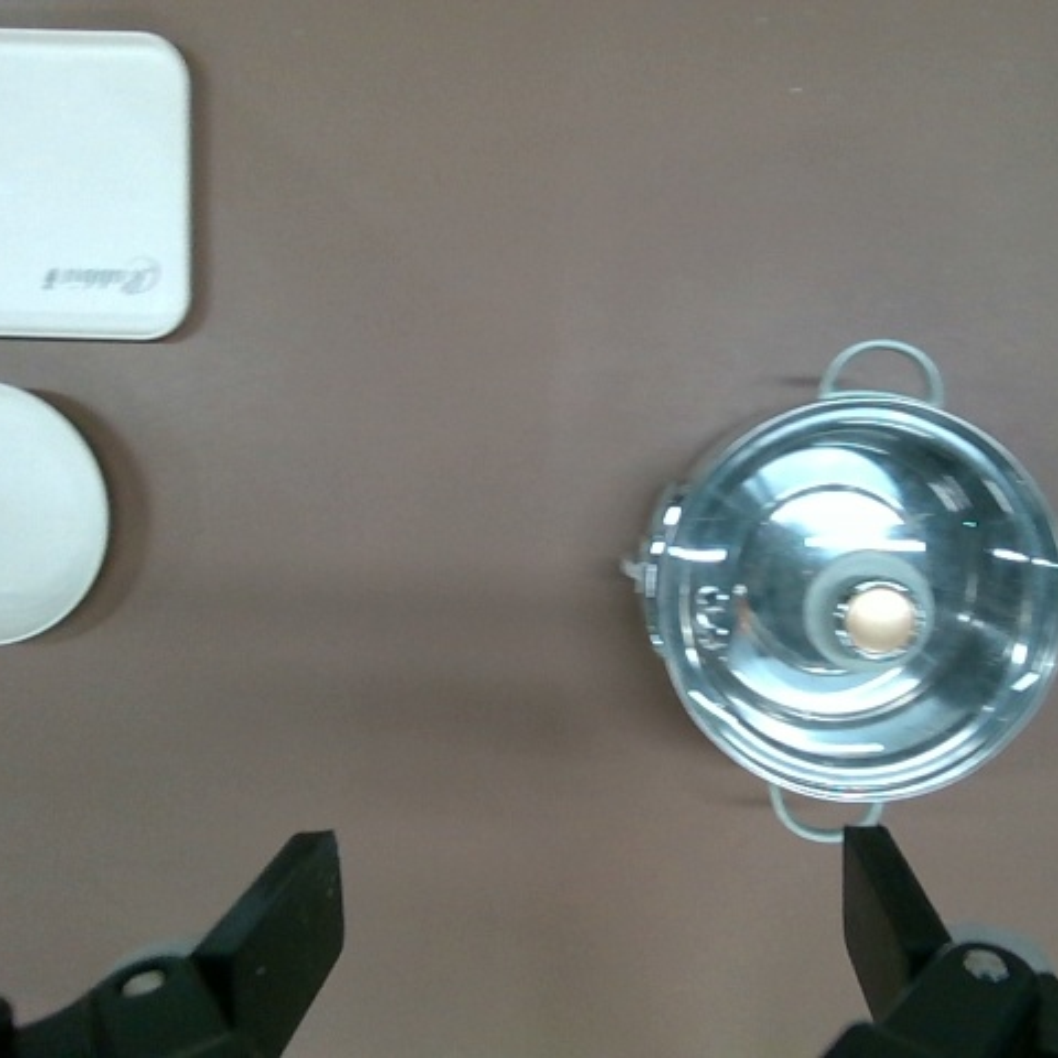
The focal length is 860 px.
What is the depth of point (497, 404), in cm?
63.1
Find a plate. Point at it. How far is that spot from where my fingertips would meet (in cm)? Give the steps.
Where the fingertips would meet: pixel (593, 843), depth ≈ 16.4 cm
Plate: pixel (23, 501), depth ≈ 65.4 cm
Ahead = object depth - fingertip depth = 65.4 - 16.4 = 49.0 cm
Right of the fingertips ≈ -47.4 cm
Down from the fingertips ≈ -8.4 cm
Distance = sqrt(ahead^2 + right^2 + down^2) = sqrt(49.0^2 + (-47.4)^2 + (-8.4)^2) = 68.7 cm
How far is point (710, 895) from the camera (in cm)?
64.7
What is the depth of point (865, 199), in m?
0.61
